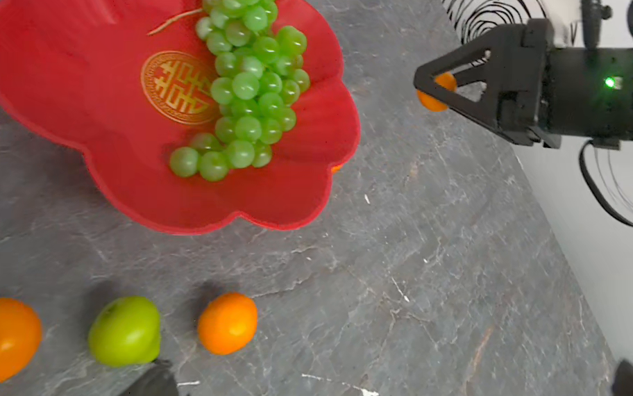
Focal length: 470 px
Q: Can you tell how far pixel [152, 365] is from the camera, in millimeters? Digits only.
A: 291
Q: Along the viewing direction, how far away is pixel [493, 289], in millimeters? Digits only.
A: 499
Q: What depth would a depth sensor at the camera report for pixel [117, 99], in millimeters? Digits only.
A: 335
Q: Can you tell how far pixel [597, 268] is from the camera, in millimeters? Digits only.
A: 652
